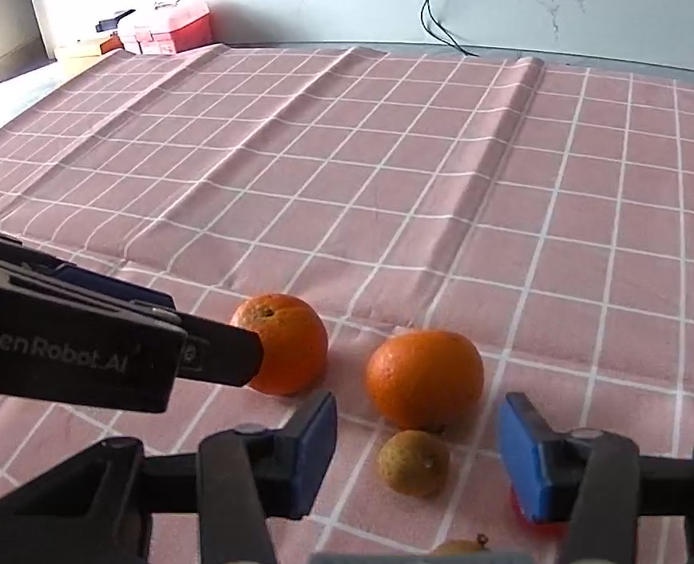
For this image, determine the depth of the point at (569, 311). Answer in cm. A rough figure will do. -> ~26 cm
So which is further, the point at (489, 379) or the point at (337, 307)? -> the point at (337, 307)
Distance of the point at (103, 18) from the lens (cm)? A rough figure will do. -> ~203 cm
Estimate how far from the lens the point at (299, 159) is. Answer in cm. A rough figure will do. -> ~41 cm
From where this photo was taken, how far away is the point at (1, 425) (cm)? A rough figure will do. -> ~26 cm
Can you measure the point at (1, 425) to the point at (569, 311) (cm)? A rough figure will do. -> ~28 cm
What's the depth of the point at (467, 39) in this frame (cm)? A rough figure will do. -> ~159 cm
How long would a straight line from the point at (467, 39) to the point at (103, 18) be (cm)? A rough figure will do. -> ~141 cm
